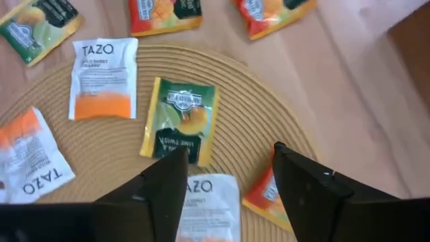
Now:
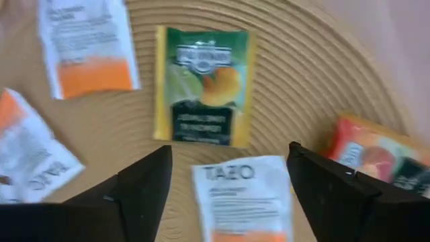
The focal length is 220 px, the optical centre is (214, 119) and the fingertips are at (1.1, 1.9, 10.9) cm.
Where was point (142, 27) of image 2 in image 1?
[144, 77]
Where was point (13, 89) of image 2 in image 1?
[37, 108]
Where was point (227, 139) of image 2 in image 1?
[194, 159]
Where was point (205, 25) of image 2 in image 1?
[187, 81]
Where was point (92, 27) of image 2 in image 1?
[110, 73]
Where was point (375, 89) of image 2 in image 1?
[295, 130]
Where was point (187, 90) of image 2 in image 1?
[169, 121]
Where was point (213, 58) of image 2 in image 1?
[190, 101]
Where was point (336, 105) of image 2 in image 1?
[271, 141]
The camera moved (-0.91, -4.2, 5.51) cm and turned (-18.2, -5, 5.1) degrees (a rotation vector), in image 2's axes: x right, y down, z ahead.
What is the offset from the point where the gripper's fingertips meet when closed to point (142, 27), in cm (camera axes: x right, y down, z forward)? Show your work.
Same point in image 1: (144, 77)
Lens distortion: small
Corrected for the turn = (144, 77) rotated by (18.2, 5, -5.1) degrees = (151, 6)
Disparity in y = 6 - 27 = -21 px
Pixels from centre = 6 - 119 = -113 px
Depth = (focal length * move down - pixels from centre * move ahead) / disparity = (220 * (-4.2) - (-113) * 5.51) / (-21) = (-924 - (-622.63)) / (-21) = -301.37 / (-21) = 14.4 cm
Right of the camera = (x - centre x) * depth / focal length = (142 - 214) * 14.4 / 220 = -4.7 cm
Down from the camera = (y - centre y) * depth / focal length = (27 - 119) * 14.4 / 220 = -6.0 cm
Offset = (right, down, depth) - fingertips = (-4.7, -6.0, 14.4) - (1.1, 1.9, 10.9) = (-5.8, -7.9, 3.5) cm
Would the fingertips close on that exact spot? no
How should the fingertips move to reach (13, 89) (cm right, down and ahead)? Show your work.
Same point in image 1: (37, 108)
Lens distortion: small
Corrected for the turn = (37, 108) rotated by (18.2, 5, -5.1) degrees = (55, 53)
Disparity in x = 55 - 13 = 42 px
Pixels from centre = 55 - 214 = -159 px
Depth = (focal length * move right - pixels from centre * move ahead) / disparity = (220 * (-0.91) - (-159) * 5.51) / 42 = (-200.2 - (-876.09)) / 42 = 675.89 / 42 = 16.1 cm
Right of the camera ≈ -14.9 cm
Down from the camera ≈ -2.2 cm
Offset = (right, down, depth) - fingertips = (-14.9, -2.2, 16.1) - (1.1, 1.9, 10.9) = (-16.0, -4.1, 5.2) cm
Would the fingertips close on that exact spot? no
